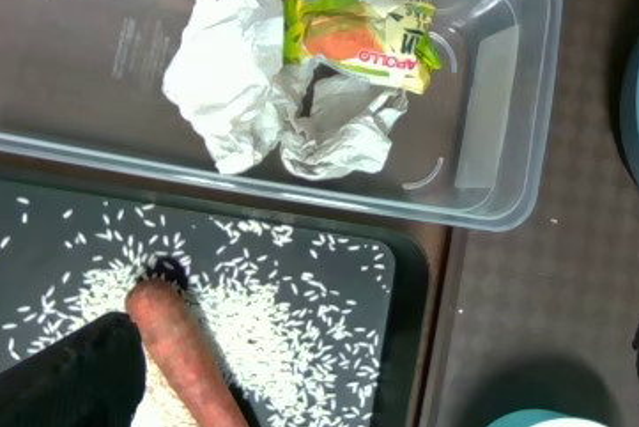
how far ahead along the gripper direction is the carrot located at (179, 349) Around 0.145 m to go.
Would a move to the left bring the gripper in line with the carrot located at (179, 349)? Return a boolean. true
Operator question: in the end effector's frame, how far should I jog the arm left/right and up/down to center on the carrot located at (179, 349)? Go 0.106 m left and 0.155 m down.
